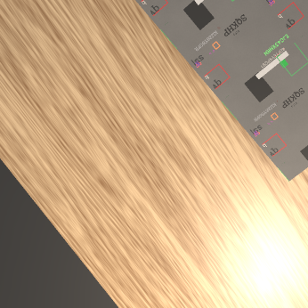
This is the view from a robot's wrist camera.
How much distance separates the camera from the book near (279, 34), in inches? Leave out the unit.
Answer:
13.8
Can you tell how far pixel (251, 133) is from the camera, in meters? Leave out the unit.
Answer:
0.377
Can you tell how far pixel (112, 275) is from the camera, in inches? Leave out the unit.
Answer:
18.2
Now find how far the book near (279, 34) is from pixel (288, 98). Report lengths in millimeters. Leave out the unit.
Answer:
49
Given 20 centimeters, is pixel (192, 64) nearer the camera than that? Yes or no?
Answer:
No.
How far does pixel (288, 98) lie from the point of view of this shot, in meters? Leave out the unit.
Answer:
0.363
